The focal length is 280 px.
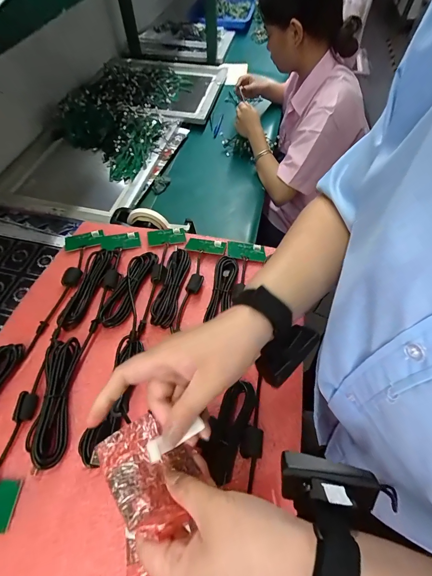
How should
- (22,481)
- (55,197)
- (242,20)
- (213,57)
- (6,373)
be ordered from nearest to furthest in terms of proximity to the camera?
1. (22,481)
2. (6,373)
3. (55,197)
4. (213,57)
5. (242,20)

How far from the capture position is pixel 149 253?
487 mm

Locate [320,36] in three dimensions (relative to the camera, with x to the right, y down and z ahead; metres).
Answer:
(0.265, -0.641, 0.722)

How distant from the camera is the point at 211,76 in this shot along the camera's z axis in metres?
1.19

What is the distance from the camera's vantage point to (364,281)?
211 millimetres

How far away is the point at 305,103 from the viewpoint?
78.8 centimetres

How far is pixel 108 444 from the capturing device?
0.25m

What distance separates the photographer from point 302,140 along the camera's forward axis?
0.76m

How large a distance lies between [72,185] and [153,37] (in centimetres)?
105.4

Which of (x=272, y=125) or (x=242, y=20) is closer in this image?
(x=272, y=125)

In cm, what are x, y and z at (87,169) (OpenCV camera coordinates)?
(-39.7, -36.7, 87.8)

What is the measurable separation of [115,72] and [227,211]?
27.88 inches

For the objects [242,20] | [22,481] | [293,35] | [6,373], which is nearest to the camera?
[22,481]

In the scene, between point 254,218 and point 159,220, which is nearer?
point 159,220

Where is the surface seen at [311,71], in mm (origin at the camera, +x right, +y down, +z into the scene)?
(257, -587, 768)

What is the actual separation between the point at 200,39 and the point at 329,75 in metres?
0.92

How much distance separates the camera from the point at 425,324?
0.549ft

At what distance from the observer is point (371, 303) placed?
0.677ft

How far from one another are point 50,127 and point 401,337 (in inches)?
41.71

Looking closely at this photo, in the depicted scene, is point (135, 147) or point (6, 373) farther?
point (135, 147)

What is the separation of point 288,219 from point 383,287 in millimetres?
929

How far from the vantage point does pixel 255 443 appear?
330mm

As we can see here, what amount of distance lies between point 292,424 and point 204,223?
55.9 cm
